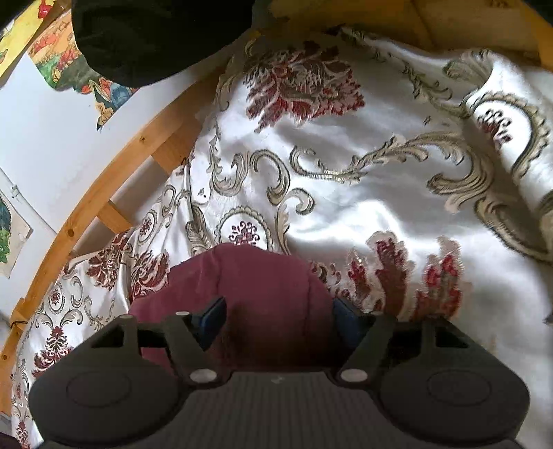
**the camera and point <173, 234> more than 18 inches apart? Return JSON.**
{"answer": false}

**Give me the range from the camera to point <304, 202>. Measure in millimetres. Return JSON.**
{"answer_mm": 208}

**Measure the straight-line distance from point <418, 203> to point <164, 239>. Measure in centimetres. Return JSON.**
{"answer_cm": 32.3}

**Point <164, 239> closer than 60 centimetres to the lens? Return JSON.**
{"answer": true}

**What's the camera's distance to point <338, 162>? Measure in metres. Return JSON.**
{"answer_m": 0.209}

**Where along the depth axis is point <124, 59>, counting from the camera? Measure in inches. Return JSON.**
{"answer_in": 7.9}

